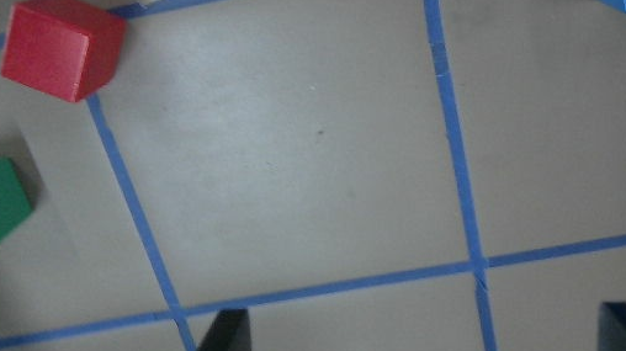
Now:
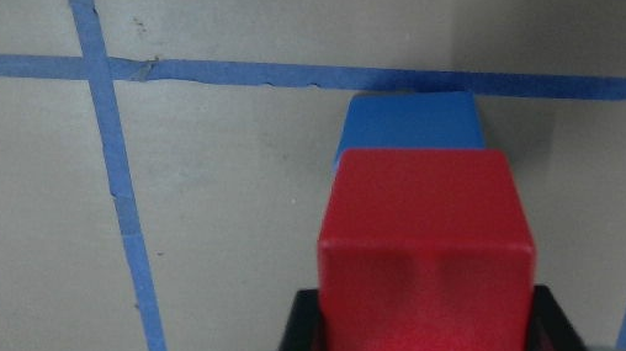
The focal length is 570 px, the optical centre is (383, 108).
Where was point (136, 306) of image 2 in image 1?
[444, 135]
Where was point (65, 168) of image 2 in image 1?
[398, 30]
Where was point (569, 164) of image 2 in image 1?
out of view
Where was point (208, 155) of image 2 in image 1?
out of view
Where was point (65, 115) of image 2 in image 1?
out of view
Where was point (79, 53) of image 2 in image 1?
out of view
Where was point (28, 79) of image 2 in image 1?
out of view
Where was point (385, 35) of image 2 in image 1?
out of view
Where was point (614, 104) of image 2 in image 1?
out of view
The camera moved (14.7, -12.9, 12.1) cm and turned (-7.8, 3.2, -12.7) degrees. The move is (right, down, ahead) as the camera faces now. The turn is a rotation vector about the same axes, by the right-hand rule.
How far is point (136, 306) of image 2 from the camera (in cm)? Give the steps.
In image 1: (444, 135)
Lens distortion: small
Corrected for the turn = (444, 135) rotated by (7.8, -3.2, 12.7) degrees = (413, 67)
Shift in x = 413 - 136 = 277 px
Pixels from centre = 413 - 383 = 30 px
Depth = (focal length * move right - pixels from centre * move ahead) / shift = (570 * 14.7 - 30 * 12.1) / 277 = (8379 - 363) / 277 = 8016 / 277 = 28.9 cm
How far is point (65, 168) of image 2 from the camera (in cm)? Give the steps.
In image 1: (398, 30)
Lens distortion: small
Corrected for the turn = (398, 30) rotated by (7.8, -3.2, 12.7) degrees = (392, -48)
Shift in x = 392 - 65 = 327 px
Pixels from centre = 392 - 383 = 9 px
Depth = (focal length * move right - pixels from centre * move ahead) / shift = (570 * 14.7 - 9 * 12.1) / 327 = (8379 - 108.9) / 327 = 8270.1 / 327 = 25.3 cm
